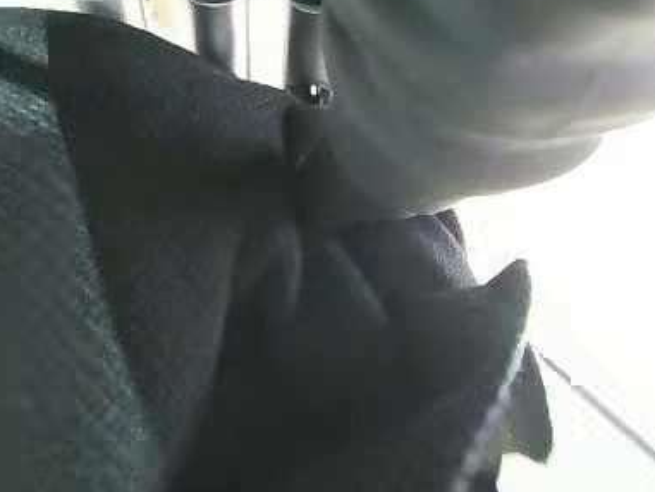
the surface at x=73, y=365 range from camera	2.7 inches
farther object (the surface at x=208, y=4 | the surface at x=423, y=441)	the surface at x=208, y=4
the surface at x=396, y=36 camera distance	2.4 inches
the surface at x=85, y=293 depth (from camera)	2.9 inches
